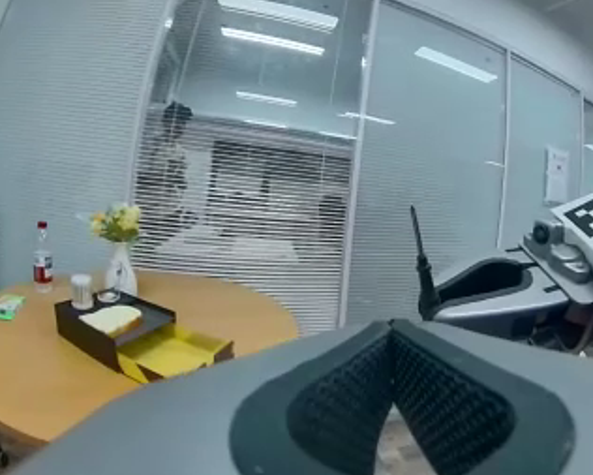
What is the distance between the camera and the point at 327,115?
I'd say 1.369 m.
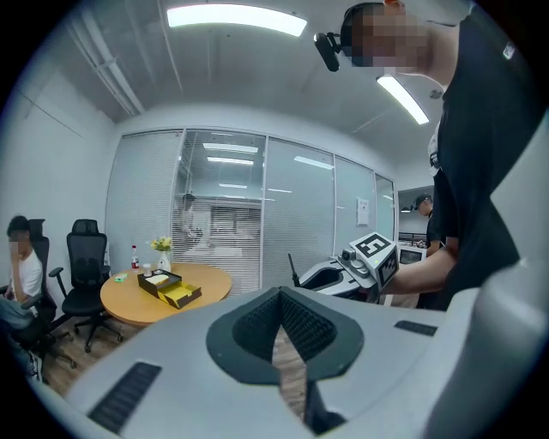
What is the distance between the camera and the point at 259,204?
I'd say 1.552 m.
